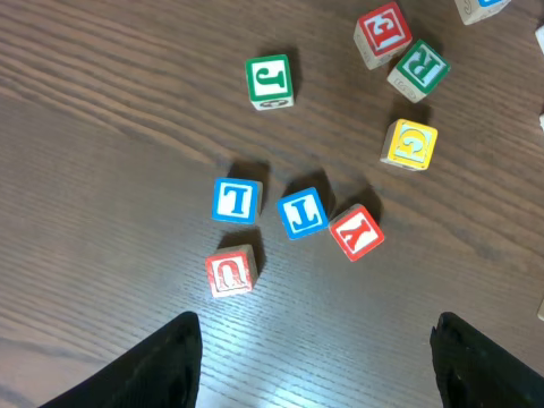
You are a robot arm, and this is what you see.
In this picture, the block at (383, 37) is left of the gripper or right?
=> right
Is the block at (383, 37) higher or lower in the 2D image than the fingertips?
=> higher
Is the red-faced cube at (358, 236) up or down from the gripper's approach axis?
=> down
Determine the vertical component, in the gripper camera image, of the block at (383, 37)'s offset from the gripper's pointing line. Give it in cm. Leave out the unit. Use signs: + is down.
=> -6.4
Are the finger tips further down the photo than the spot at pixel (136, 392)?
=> no
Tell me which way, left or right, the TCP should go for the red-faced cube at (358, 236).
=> right
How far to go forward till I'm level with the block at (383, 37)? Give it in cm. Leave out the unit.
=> 21.0
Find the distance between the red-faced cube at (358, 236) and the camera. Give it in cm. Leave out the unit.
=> 26.4
